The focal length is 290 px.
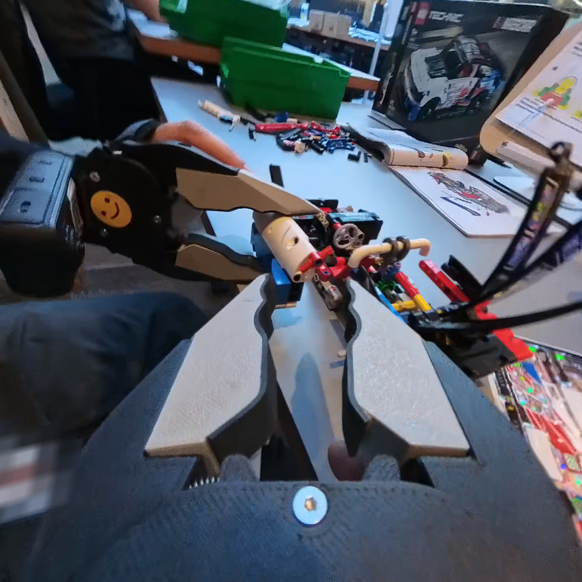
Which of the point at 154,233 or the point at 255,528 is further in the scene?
the point at 154,233

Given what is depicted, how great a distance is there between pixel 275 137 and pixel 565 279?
20.97 inches

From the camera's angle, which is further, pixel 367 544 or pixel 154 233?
pixel 154 233

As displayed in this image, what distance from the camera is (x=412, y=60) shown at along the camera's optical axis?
31.78 inches

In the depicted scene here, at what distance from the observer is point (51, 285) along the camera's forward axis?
154 mm

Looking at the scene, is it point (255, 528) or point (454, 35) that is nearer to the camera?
point (255, 528)

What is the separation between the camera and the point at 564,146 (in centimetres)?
13.5

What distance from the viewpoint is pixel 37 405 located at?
0.947 feet

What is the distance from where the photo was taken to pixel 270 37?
868 mm

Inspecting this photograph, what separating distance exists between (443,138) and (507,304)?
24.50 inches

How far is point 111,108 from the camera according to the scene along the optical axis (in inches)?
49.77

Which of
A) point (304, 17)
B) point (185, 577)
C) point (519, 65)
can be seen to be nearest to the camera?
point (185, 577)

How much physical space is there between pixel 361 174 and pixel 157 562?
1.792 feet

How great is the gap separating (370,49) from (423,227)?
3.548 metres

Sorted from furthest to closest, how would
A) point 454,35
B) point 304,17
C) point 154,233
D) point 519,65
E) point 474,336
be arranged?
point 304,17 → point 454,35 → point 519,65 → point 154,233 → point 474,336

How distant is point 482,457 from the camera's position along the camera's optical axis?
0.186 feet

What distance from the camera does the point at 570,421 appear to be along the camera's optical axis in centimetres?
19.1

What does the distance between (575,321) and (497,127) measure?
450 millimetres

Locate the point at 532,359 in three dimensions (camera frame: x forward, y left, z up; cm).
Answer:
(23.3, -21.2, -6.1)

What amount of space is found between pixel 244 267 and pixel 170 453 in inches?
7.43

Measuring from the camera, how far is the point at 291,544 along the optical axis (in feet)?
0.139

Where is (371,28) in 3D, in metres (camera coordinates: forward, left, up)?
(4.532, -1.246, 3.946)

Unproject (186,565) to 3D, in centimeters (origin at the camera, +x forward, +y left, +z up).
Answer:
(4.1, 1.6, -4.1)
